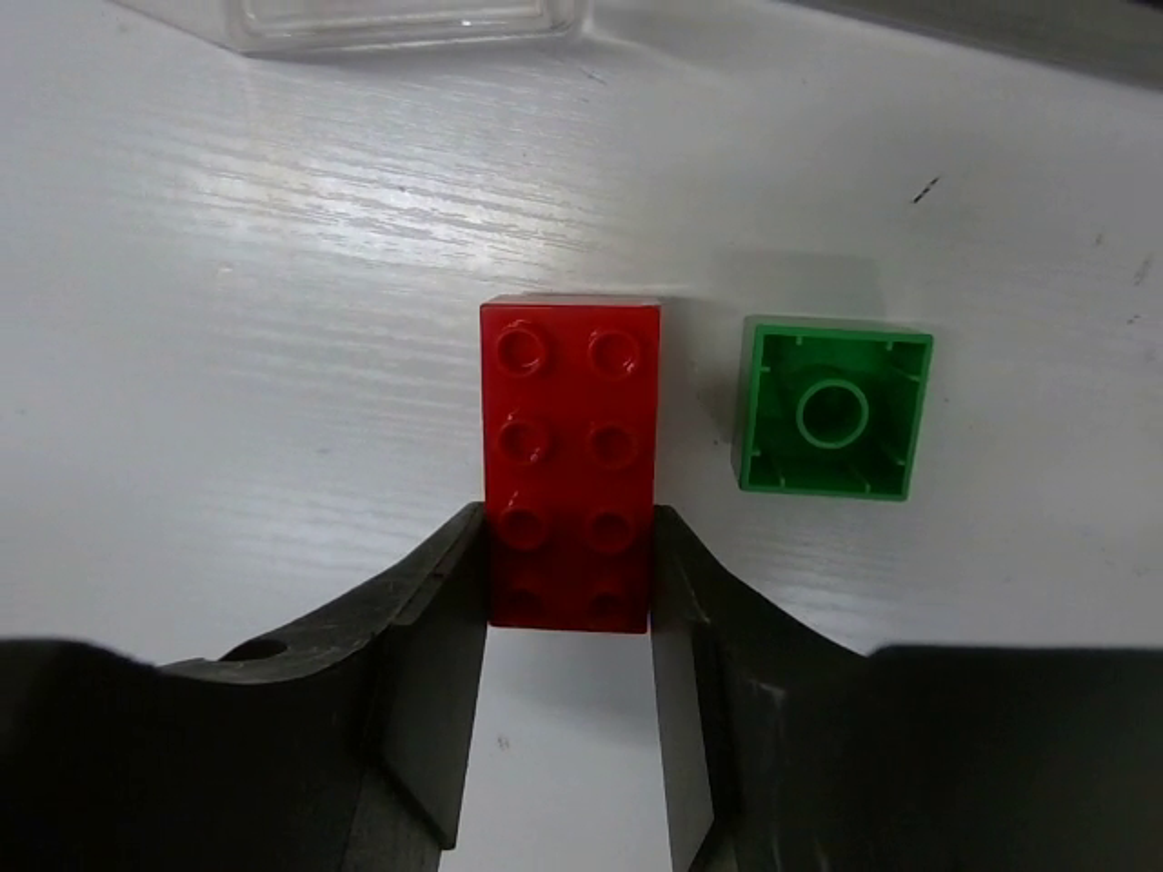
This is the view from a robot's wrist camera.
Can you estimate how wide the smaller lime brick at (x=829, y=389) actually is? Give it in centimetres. Roughly 3.3 centimetres
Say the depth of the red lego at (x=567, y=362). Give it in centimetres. Roughly 12.5 centimetres
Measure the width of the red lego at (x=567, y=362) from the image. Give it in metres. Roughly 0.030 metres
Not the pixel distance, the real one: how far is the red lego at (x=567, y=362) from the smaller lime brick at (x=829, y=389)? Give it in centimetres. Roughly 5.1 centimetres
